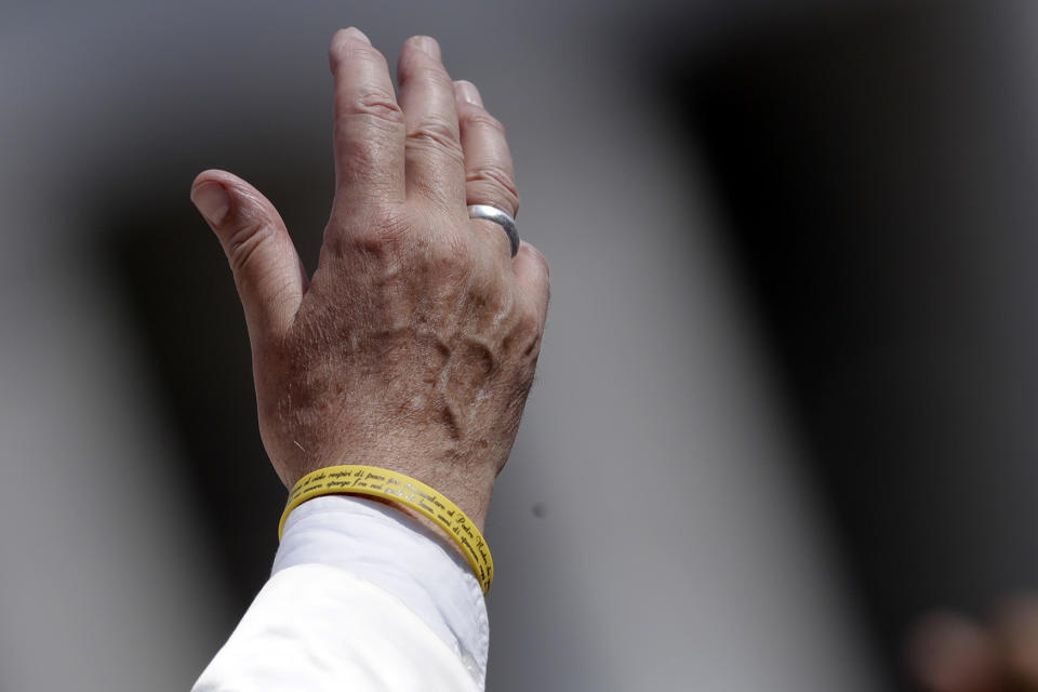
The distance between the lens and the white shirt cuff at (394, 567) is 34.2 cm.
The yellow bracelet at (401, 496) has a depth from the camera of 34.9 cm.
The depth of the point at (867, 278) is 52.2 cm.
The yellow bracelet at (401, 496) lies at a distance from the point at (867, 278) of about 30.1 cm.
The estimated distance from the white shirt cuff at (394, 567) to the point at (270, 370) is 10.5 cm.
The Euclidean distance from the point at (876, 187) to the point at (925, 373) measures 10.2 cm.
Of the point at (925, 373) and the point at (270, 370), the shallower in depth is the point at (270, 370).
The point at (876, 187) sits 52.2 cm from the camera.
